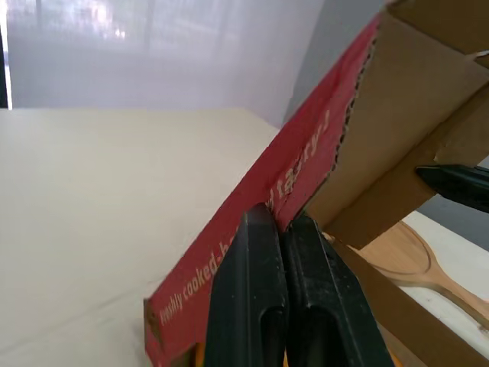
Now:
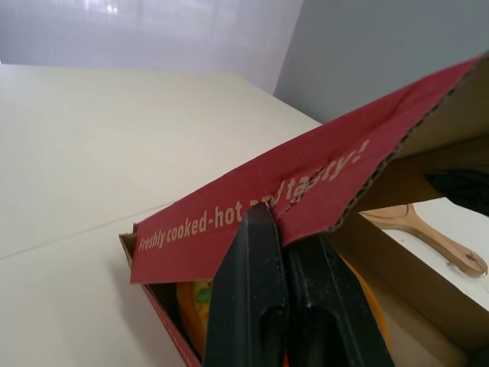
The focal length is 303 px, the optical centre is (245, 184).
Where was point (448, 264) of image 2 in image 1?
[480, 328]
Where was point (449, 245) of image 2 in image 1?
[479, 305]
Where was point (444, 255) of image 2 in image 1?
[475, 318]
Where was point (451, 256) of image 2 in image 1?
[481, 318]
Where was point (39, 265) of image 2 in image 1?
[57, 351]
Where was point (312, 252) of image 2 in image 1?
on the gripper
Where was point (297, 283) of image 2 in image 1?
on the gripper
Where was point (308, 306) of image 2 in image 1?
on the gripper
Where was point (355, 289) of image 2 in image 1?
on the gripper
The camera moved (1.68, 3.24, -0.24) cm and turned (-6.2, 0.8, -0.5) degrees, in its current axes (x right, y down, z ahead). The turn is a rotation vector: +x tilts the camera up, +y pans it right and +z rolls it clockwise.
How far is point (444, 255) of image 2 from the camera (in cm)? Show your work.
In image 1: (475, 318)
Lens distortion: small
With the camera's turn undone = (475, 318) rotated by (6.2, -0.8, 0.5) degrees = (458, 281)
Shift in y = 281 − 255 = 26 px
Pixels from centre = 281 − 184 = 97 px
Depth = (focal length × move down − pixels from centre × move ahead) / shift = (303 × 3.24 − 97 × (-0.24)) / 26 = (981.72 − (-23.28)) / 26 = 1005 / 26 = 38.7 cm
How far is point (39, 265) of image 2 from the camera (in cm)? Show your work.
In image 1: (57, 351)
Lens distortion: small
With the camera's turn undone = (57, 351) rotated by (6.2, -0.8, 0.5) degrees = (60, 310)
Shift in y = 310 − 265 = 45 px
Pixels from centre = 310 − 184 = 126 px
Depth = (focal length × move down − pixels from centre × move ahead) / shift = (303 × 3.24 − 126 × (-0.24)) / 45 = (981.72 − (-30.24)) / 45 = 1011.96 / 45 = 22.5 cm
